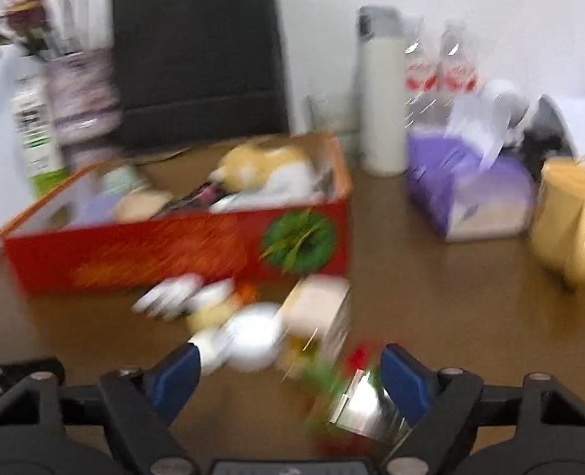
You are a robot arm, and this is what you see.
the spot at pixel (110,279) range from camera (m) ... 0.32
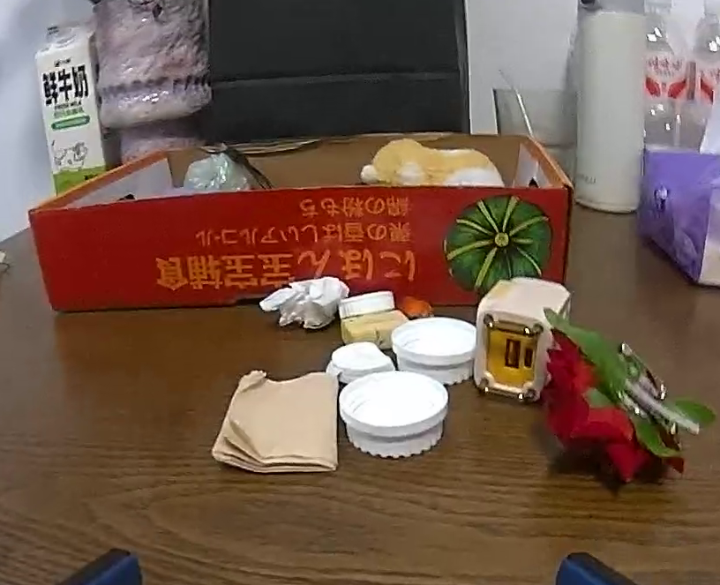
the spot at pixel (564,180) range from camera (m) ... 0.35
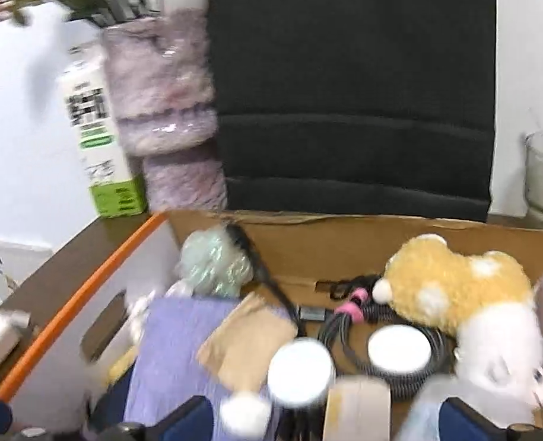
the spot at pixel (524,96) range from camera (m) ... 0.37
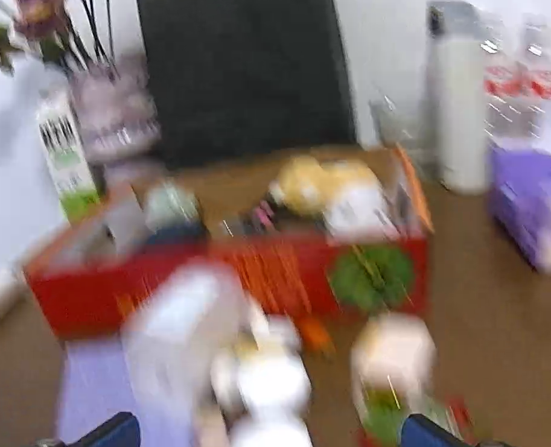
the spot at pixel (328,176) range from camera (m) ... 0.45
